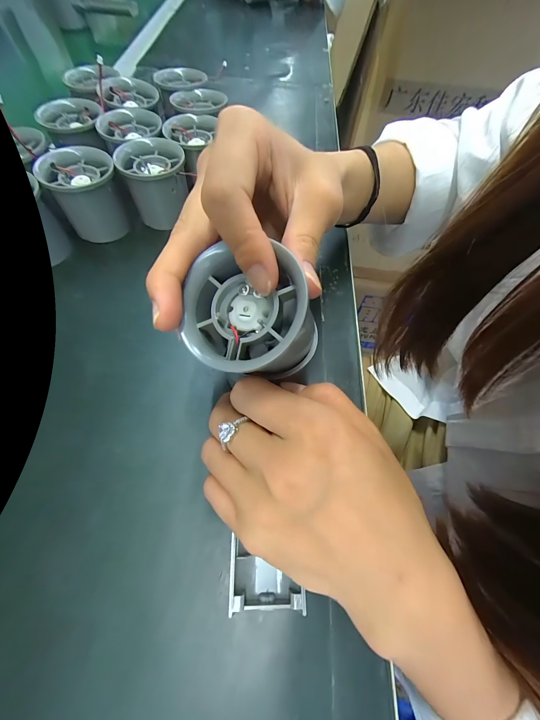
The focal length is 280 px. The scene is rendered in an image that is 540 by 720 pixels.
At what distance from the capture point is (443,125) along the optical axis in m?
0.244

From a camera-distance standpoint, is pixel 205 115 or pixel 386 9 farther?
pixel 386 9

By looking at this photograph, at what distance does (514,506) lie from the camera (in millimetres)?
168

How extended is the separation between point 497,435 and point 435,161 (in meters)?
0.227

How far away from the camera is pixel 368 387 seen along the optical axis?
37.7 centimetres

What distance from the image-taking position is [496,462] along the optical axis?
200 millimetres

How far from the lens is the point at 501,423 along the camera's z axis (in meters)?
0.202

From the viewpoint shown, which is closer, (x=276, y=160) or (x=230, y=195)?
(x=230, y=195)

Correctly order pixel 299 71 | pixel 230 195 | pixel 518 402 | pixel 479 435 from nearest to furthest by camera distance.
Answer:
pixel 230 195 → pixel 518 402 → pixel 479 435 → pixel 299 71

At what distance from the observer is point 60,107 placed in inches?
10.19

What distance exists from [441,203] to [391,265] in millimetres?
409

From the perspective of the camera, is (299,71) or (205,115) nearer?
(205,115)

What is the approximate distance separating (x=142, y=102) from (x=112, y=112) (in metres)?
0.045

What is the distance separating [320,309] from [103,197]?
199 millimetres

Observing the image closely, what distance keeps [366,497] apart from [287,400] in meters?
0.047

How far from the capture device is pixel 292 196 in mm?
130

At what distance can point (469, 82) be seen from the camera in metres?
0.347

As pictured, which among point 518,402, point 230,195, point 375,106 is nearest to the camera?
point 230,195

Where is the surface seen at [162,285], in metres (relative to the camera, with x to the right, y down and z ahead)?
(-0.042, -0.029, 0.107)

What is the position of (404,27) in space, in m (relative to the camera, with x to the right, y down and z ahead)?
(0.155, -0.384, 0.319)

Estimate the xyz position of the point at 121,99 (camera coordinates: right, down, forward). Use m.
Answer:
(-0.150, -0.263, 0.279)

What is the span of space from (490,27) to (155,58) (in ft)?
1.580

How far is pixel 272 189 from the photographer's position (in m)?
0.130
